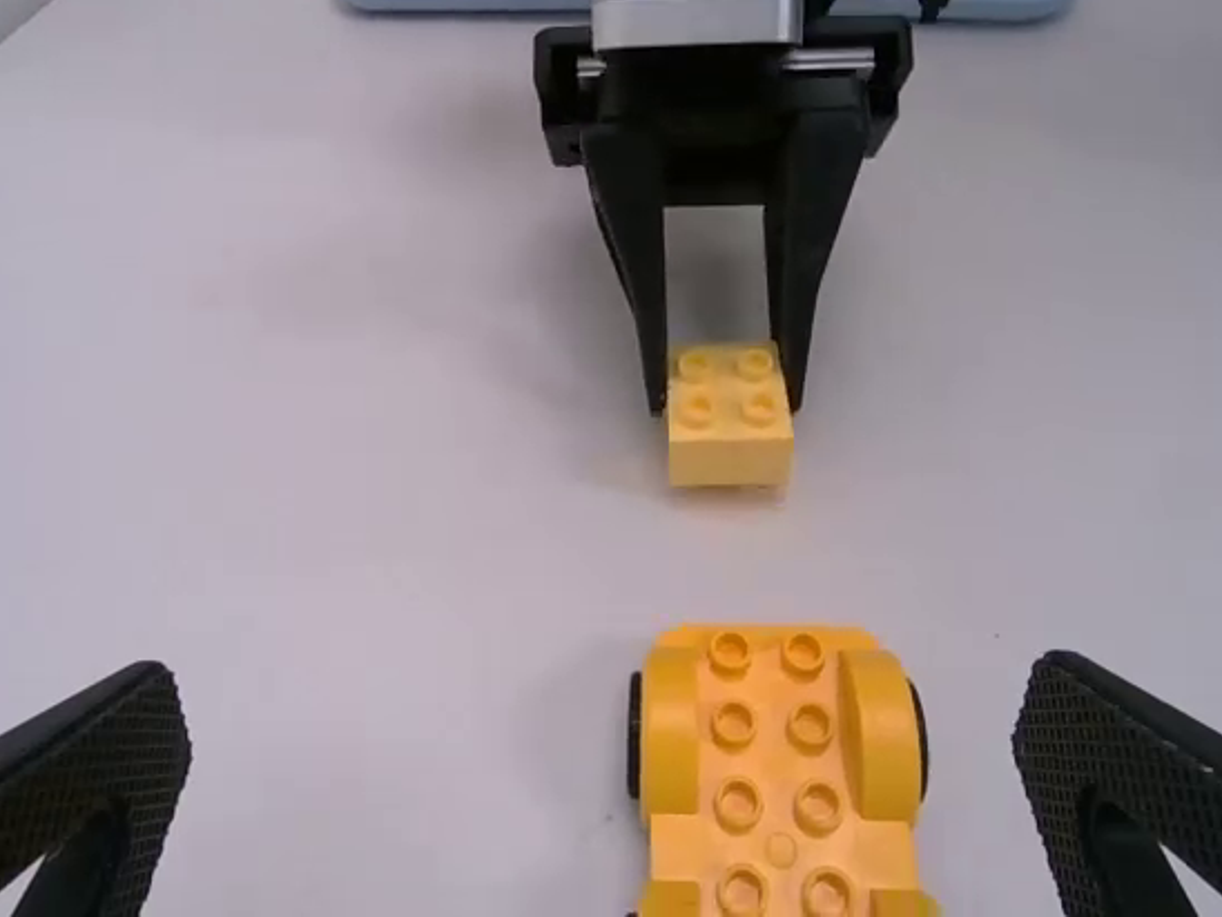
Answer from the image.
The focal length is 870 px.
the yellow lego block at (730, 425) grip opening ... 32 millimeters
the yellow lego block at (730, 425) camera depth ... 230 millimeters
